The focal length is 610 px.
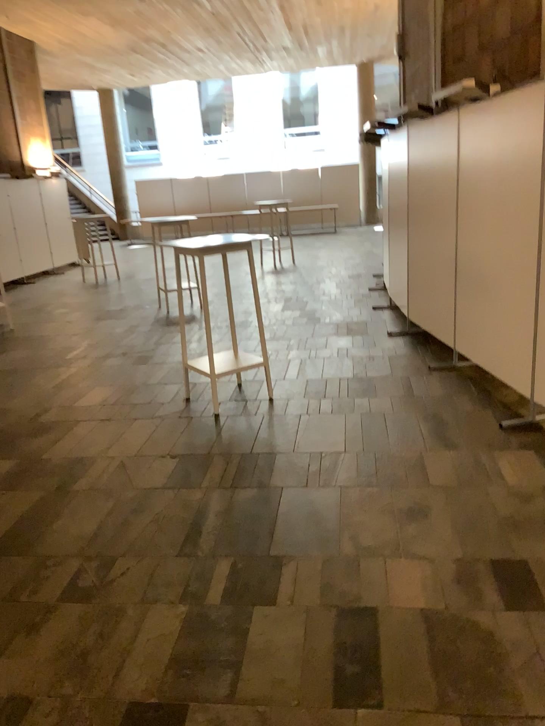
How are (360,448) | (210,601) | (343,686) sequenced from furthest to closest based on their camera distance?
(360,448), (210,601), (343,686)

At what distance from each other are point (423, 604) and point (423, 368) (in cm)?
268

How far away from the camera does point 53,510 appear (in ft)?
10.0

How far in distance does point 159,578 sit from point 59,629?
1.34 ft

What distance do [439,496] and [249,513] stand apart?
2.97ft

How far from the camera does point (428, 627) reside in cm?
207

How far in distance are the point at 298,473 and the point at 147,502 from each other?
790 mm

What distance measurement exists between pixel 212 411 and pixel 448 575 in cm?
219

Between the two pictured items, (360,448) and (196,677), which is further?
(360,448)

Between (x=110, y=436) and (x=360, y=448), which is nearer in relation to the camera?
(x=360, y=448)

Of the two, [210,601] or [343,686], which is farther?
[210,601]

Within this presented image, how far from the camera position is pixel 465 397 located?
159 inches

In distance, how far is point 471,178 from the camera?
4.14 meters

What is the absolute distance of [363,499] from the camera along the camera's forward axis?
9.56 ft

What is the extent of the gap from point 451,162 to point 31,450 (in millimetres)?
3540

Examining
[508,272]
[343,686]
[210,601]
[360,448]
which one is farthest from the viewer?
[508,272]

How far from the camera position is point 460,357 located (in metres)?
4.75

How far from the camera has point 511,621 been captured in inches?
81.6

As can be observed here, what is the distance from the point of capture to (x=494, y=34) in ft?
12.8

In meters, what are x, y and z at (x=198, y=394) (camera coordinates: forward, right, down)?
(4.53, -0.54, 0.29)

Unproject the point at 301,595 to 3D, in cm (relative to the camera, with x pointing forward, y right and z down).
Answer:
(228, 11, 91)

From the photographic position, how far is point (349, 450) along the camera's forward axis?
3.42 metres

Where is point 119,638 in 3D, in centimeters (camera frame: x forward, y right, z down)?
(214, -54, 100)
